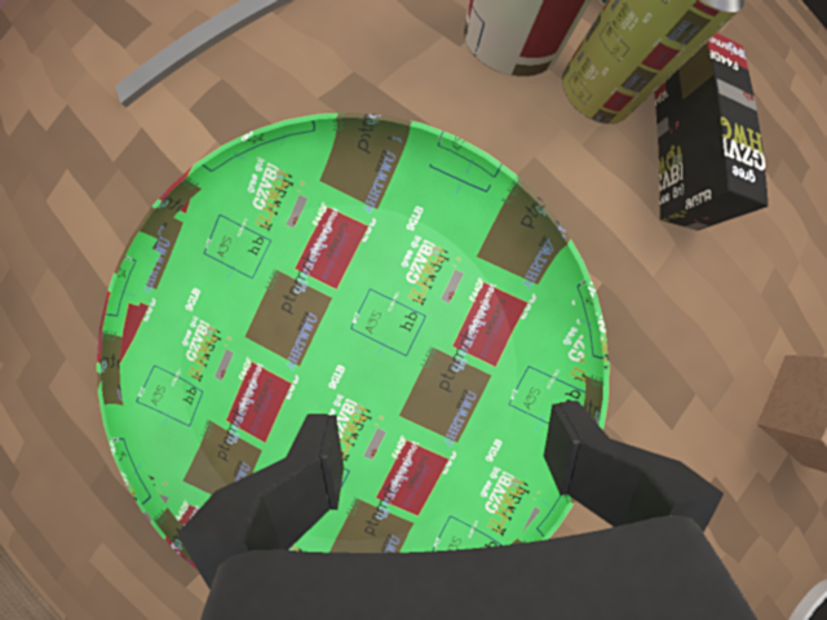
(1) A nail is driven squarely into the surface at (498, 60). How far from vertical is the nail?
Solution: 90°
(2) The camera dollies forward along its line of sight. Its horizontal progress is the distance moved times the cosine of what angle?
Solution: 87°
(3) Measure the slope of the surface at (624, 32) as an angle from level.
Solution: 90°
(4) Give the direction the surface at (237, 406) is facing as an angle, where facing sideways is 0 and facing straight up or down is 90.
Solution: 90°
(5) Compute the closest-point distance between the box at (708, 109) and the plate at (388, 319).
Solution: 0.083 m
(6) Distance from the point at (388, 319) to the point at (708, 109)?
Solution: 0.222 m
